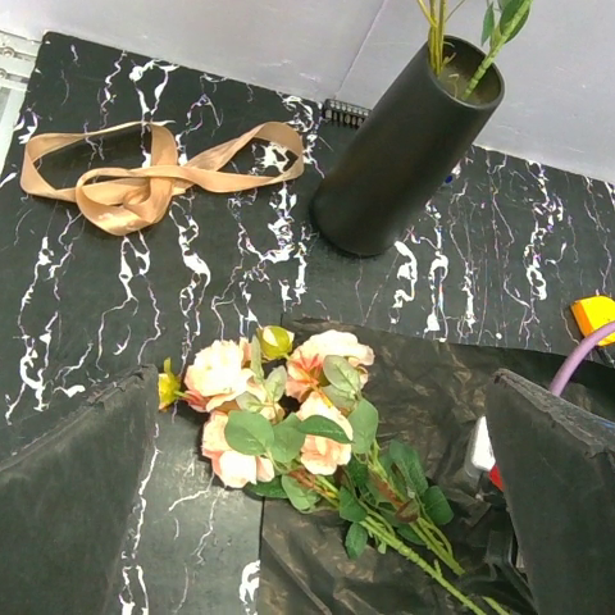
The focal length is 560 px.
1. If the gripper moves right in the camera's view, relative to the vase is it heading toward it or away from it?
1) away from it
2) toward it
2
2. Sideways bump of the vase with the gripper: trailing edge is left or right, camera view?
1) right
2) left
2
